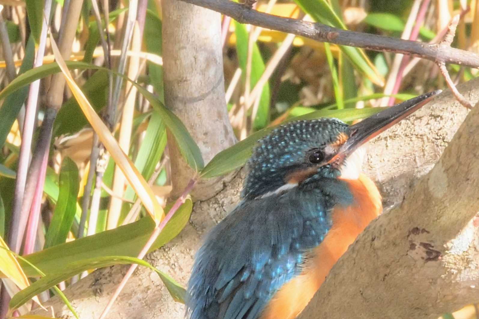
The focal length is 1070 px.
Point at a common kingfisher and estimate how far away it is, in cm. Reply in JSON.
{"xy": [281, 233], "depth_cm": 41.7}
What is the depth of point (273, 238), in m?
0.42
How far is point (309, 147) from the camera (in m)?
0.46
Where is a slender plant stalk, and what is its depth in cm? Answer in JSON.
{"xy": [139, 256], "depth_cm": 41.3}
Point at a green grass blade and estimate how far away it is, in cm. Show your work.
Pixel: (249, 142)
Edges: (201, 171), (380, 107)
Apparent size = √((380 − 201)² + (171 − 107)²) = 190 px
Actual size ≈ 7.8 cm
Distance from the camera = focal length × actual size / apparent size = 1070 × 7.8 / 190 = 43.9 cm
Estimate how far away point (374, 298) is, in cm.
31.9
